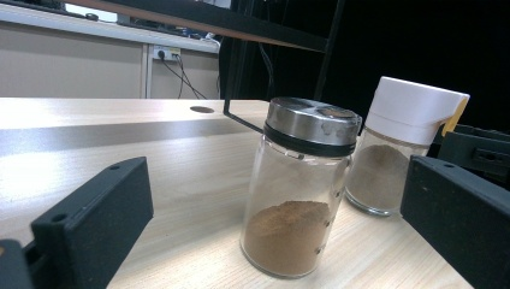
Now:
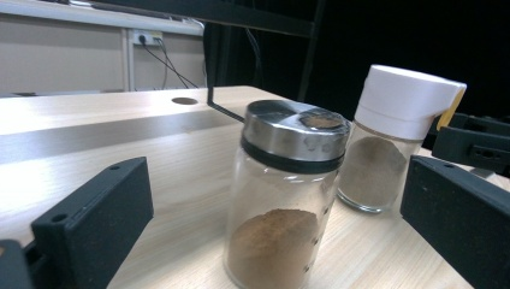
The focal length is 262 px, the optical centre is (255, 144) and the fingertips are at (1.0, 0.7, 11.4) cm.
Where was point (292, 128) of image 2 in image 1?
[311, 115]
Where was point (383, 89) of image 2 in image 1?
[391, 97]
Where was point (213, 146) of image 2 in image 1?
[229, 149]
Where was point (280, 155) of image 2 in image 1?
[300, 138]
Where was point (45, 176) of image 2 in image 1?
[54, 167]
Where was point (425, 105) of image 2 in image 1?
[430, 111]
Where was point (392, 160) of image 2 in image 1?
[400, 165]
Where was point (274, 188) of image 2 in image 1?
[293, 170]
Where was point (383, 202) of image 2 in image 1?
[391, 205]
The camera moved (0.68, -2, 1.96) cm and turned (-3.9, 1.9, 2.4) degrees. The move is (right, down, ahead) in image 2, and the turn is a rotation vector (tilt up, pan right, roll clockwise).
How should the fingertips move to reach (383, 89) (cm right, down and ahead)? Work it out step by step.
In image 1: (391, 97)
Lens distortion: small
With the camera's turn undone = (391, 97) rotated by (3.9, -1.9, -2.4) degrees = (380, 74)
Parallax in y = 74 - 89 = -15 px
Pixels from centre = 74 - 144 = -70 px
Depth = (focal length × move down - pixels from centre × move ahead) / parallax = (262 × (-2) - (-70) × 1.96) / (-15) = (-524 - (-137.2)) / (-15) = -386.8 / (-15) = 25.8 cm
Right of the camera = (x - centre x) × depth / focal length = (383 - 255) × 25.8 / 262 = 12.6 cm
Down from the camera = (y - centre y) × depth / focal length = (89 - 144) × 25.8 / 262 = -5.4 cm
From the fingertips = (right, down, depth) - fingertips = (12.6, -5.4, 25.8) - (1.0, 0.7, 11.4) = (11.6, -6.1, 14.4) cm
Between the fingers? no
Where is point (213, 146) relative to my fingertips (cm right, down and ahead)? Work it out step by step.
In image 1: (229, 149)
Lens distortion: small
With the camera's turn undone = (229, 149) rotated by (3.9, -1.9, -2.4) degrees = (220, 132)
Parallax in y = 132 - 146 = -14 px
Pixels from centre = 132 - 144 = -12 px
Depth = (focal length × move down - pixels from centre × move ahead) / parallax = (262 × (-2) - (-12) × 1.96) / (-14) = (-524 - (-23.52)) / (-14) = -500.48 / (-14) = 35.7 cm
Right of the camera = (x - centre x) × depth / focal length = (213 - 255) × 35.7 / 262 = -5.7 cm
Down from the camera = (y - centre y) × depth / focal length = (146 - 144) × 35.7 / 262 = 0.3 cm
From the fingertips = (right, down, depth) - fingertips = (-5.7, 0.3, 35.7) - (1.0, 0.7, 11.4) = (-6.7, -0.4, 24.3) cm
Between the fingers? no
